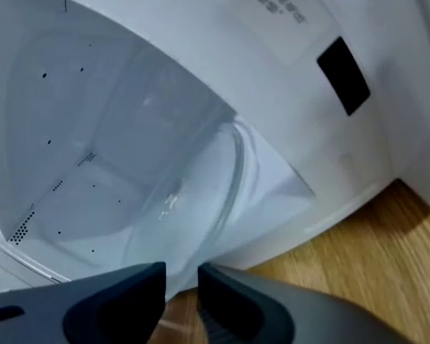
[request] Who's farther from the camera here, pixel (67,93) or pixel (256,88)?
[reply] Pixel (67,93).
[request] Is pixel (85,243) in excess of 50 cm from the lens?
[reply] No.
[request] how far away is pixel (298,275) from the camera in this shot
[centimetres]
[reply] 9.5 cm.
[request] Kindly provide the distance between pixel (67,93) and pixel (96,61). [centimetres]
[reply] 5.6 cm.
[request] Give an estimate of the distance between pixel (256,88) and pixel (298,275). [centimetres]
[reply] 11.2 cm.
